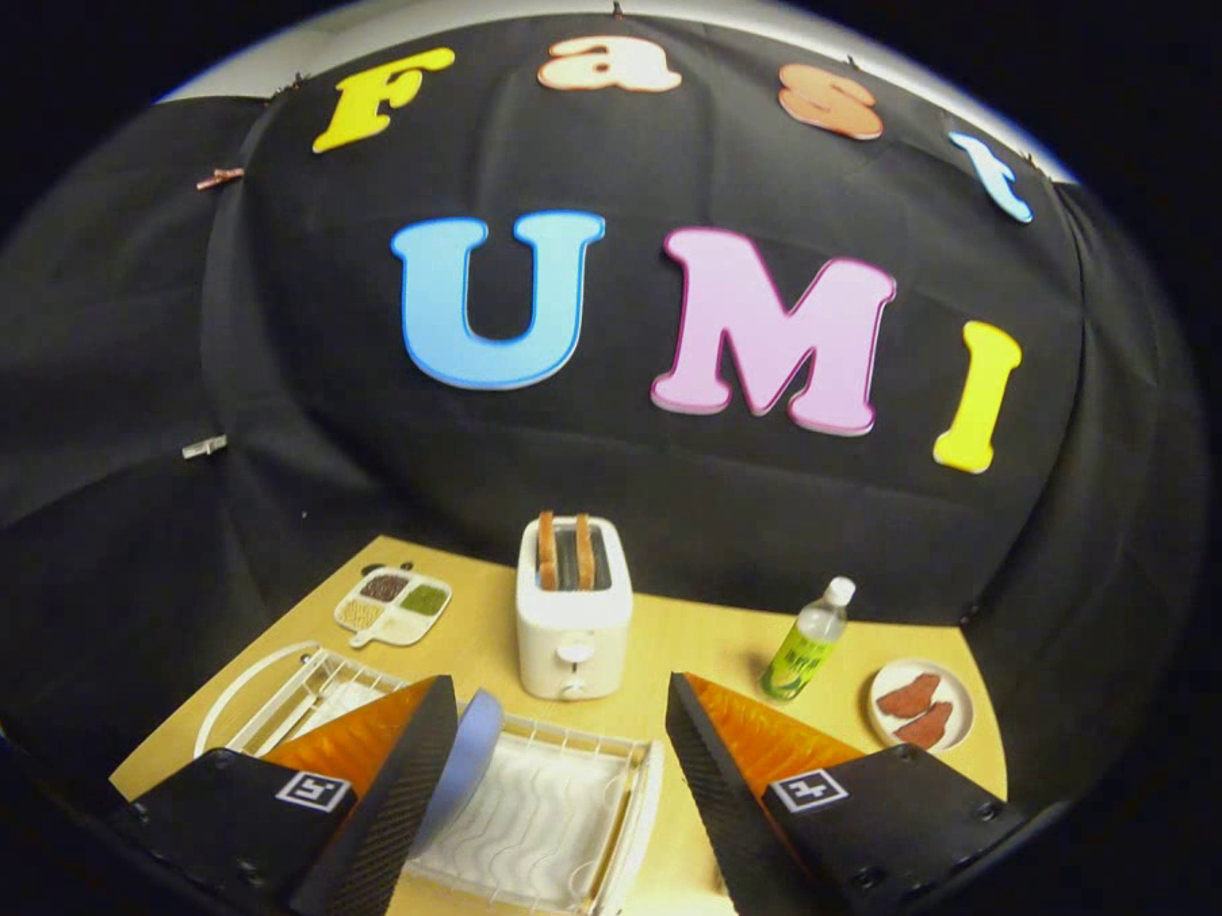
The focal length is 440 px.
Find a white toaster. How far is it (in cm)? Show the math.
Pixel: (574, 609)
Endpoints: (516, 606), (632, 606)
Apparent span = 632 − 516 = 116 px
Real span ≈ 11.6 cm
Depth = focal length × real span / apparent span = 440 × 11.6 / 116 = 44.0 cm
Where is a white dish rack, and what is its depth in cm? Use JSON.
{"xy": [540, 823], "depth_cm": 31.5}
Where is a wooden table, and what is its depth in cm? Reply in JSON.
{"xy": [696, 650], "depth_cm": 56.5}
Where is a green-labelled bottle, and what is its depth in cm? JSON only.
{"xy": [808, 642], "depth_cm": 41.3}
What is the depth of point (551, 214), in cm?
49.4
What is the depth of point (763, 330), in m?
0.527
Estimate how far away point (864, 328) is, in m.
0.491
